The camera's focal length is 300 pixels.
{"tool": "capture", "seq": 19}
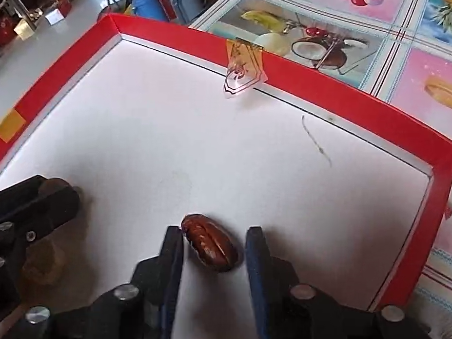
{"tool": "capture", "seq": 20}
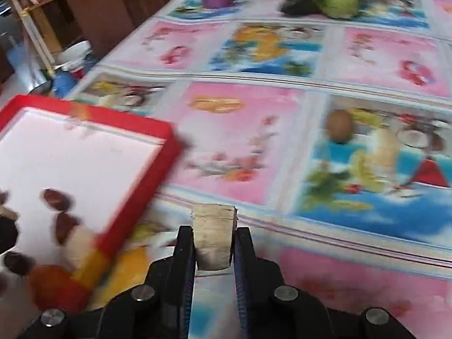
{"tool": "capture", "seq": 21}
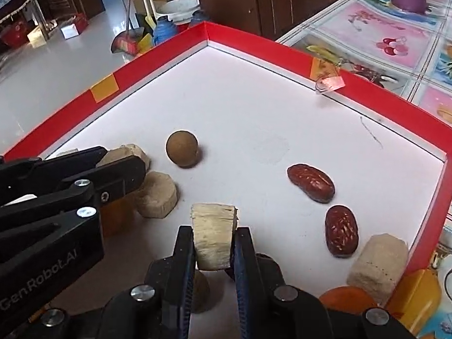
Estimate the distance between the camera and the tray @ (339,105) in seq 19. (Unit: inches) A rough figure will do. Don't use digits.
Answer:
Five inches.
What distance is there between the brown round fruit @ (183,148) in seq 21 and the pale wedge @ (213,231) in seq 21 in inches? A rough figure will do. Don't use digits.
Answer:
Three inches.
